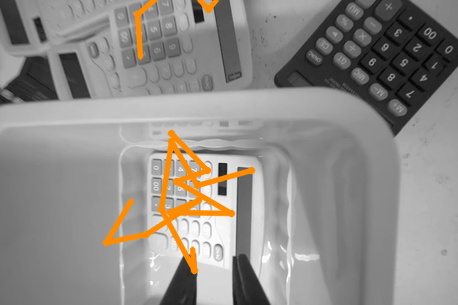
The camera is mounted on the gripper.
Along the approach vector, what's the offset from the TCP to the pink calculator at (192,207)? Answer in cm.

9.9 centimeters

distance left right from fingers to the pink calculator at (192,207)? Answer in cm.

left 3.1 centimeters

